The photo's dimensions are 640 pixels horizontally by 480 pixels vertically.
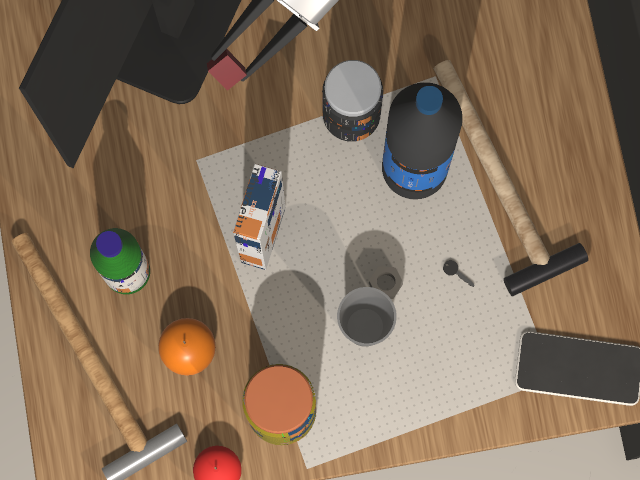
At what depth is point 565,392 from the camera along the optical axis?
2054 millimetres

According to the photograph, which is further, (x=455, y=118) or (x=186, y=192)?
(x=186, y=192)

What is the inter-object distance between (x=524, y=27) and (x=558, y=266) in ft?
1.105

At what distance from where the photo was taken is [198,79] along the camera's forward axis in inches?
84.31

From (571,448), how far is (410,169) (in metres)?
1.171

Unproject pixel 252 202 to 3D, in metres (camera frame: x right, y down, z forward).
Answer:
(-0.081, -0.045, 1.917)

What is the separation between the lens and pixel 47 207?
211.6 cm

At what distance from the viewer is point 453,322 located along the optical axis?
208.2 cm

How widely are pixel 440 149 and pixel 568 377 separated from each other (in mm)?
375

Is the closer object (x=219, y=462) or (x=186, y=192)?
(x=219, y=462)

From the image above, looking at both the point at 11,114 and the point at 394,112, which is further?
the point at 11,114

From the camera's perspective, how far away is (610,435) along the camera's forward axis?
2.984 m

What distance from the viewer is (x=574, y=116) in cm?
213.9

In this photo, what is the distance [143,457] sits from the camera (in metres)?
2.022

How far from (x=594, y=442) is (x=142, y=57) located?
1.282 metres

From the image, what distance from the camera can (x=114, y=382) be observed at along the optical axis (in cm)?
206.8

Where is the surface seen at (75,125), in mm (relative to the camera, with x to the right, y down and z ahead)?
(-296, -138, 1936)

